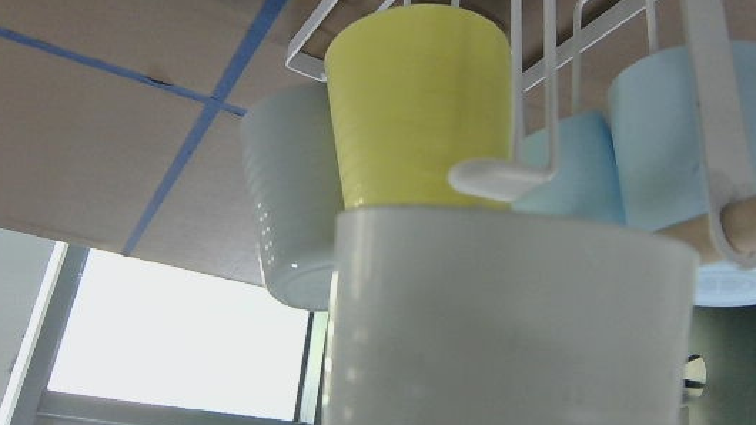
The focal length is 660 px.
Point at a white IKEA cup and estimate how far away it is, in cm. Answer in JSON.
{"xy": [507, 347], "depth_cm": 10.5}
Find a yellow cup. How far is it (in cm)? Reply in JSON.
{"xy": [418, 74], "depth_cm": 22.5}
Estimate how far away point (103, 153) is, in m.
0.54
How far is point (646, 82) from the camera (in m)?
0.25
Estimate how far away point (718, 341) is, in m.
0.64
